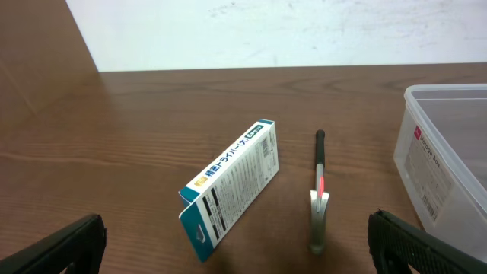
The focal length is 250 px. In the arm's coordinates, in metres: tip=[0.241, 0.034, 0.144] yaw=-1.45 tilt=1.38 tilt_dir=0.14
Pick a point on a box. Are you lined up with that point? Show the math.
Box: at (218, 194)
Going straight down, the gripper lands: below the picture
Error right in the picture ~ -0.032 m
Error up in the picture ~ 0.096 m
Picture right, in the arm's axes = (cos(yaw), sin(yaw)) = (cos(-1.45), sin(-1.45)) = (0.121, -0.993)
Picture up, in the arm's axes = (-sin(yaw), cos(yaw)) = (0.993, 0.121)
Move = error right * picture right + error up * picture up = -0.032 * (0.121, -0.993) + 0.096 * (0.993, 0.121) = (0.091, 0.043) m
Target = tip + move = (0.241, 0.034) + (0.091, 0.043) = (0.332, 0.077) m
Length of the move = sqrt(0.091**2 + 0.043**2) = 0.101 m
Lined up (within 0.02 m)? 0.101 >= 0.02, so no
